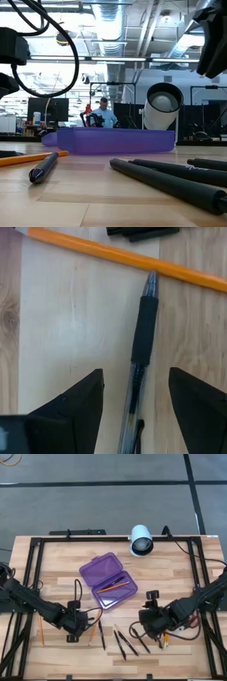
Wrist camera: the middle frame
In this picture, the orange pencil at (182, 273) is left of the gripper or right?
From what I can see, right.
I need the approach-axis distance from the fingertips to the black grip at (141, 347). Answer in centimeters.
Roughly 1.5 centimeters ahead of the tips.
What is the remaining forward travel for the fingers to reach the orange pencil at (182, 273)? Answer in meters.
0.031 meters from the fingertips.
